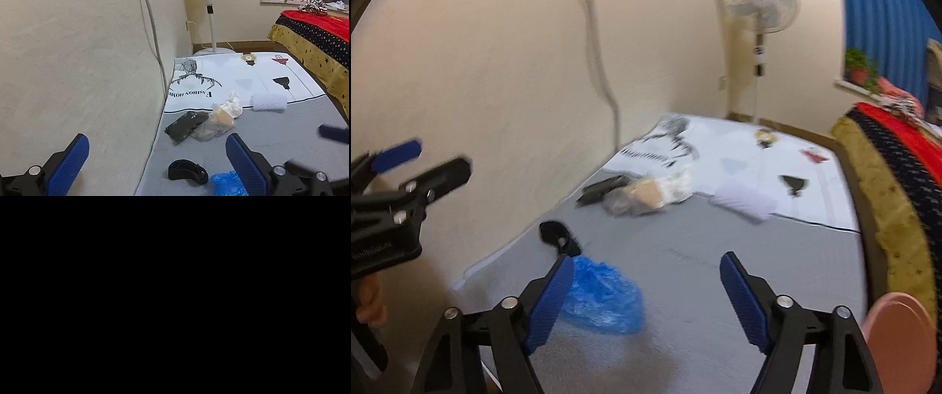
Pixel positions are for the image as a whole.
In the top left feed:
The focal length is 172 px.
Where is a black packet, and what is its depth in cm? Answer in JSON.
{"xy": [186, 123], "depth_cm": 35.6}
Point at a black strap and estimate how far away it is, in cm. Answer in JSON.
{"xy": [187, 170], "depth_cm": 24.6}
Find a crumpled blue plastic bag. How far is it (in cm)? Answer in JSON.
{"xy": [230, 191], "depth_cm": 18.8}
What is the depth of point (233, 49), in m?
1.55
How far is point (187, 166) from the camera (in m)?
0.25
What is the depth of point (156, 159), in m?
0.30
